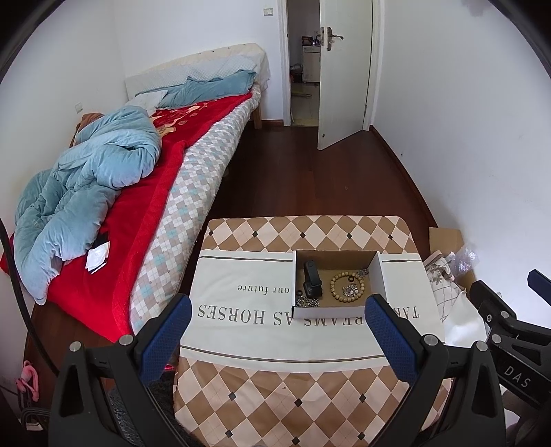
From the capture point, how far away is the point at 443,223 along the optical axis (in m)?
0.931

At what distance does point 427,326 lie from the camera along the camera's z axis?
0.348 meters

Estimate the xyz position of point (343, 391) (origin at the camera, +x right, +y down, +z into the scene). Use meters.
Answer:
(0.122, 0.290, 0.293)

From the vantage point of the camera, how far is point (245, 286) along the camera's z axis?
448mm

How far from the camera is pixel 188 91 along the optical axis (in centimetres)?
143.7

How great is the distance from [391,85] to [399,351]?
2.041 m

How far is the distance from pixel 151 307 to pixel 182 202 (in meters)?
0.340

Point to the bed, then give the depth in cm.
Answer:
(193, 179), 68.8 cm

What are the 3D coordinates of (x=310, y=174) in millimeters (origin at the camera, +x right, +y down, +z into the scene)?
(239, -421, 1455)

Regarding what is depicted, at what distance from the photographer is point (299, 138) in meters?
1.835

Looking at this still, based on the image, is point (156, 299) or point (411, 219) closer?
point (156, 299)

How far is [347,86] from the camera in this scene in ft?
4.603

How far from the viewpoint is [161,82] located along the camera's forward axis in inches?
59.50

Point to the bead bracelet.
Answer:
(347, 287)

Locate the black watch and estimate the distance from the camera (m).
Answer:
(312,279), 0.399 m

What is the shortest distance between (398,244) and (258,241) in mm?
371

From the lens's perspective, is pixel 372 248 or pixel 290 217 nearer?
pixel 372 248

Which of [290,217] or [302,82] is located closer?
[290,217]

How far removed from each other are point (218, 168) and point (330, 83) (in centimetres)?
117.2

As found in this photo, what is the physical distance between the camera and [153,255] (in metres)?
0.476
